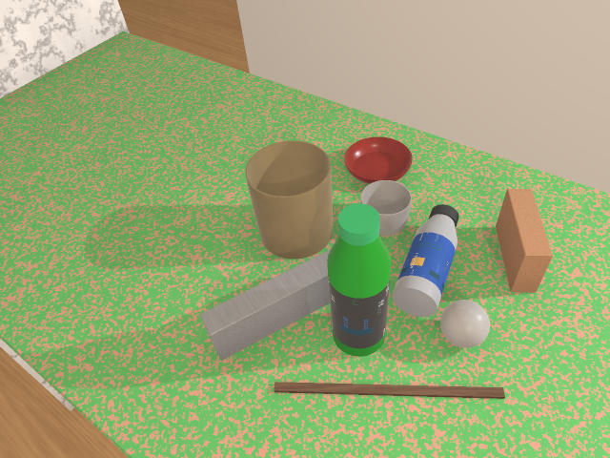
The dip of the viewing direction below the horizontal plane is 48 degrees.
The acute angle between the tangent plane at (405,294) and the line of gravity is 0 degrees.
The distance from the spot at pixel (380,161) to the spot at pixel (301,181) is 12.4 centimeters.
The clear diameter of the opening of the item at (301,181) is 8.4 centimeters.
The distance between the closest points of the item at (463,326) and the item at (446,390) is 3.3 centimeters.
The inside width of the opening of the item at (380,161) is 8.1 centimeters.
